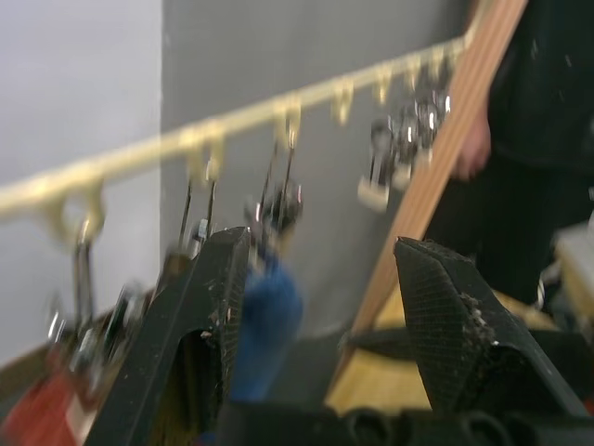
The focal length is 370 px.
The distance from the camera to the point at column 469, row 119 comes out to 0.51 m.
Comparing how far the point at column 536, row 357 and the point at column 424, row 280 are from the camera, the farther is the point at column 424, row 280.
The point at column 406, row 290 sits 0.10 m from the camera.
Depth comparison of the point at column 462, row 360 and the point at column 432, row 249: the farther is the point at column 432, row 249.
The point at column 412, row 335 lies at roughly 0.09 m from the camera.
